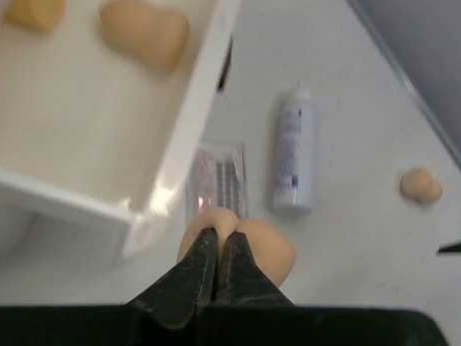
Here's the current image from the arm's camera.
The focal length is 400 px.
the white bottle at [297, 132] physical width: 44 mm
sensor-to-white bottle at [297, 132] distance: 463 mm
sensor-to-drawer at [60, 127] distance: 245 mm
